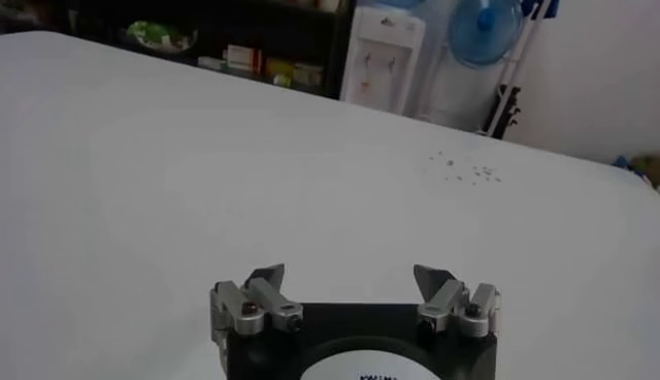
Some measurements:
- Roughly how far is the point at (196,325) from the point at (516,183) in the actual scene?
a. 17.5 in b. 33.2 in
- a. 17.5 in
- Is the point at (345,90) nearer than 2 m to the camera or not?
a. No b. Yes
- b. Yes
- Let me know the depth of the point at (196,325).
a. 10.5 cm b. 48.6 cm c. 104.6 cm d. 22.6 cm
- d. 22.6 cm
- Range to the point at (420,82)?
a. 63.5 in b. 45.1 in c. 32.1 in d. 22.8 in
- a. 63.5 in
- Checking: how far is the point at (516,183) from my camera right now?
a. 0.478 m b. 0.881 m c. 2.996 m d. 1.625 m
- a. 0.478 m
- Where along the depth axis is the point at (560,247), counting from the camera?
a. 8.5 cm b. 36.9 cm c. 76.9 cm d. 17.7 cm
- b. 36.9 cm
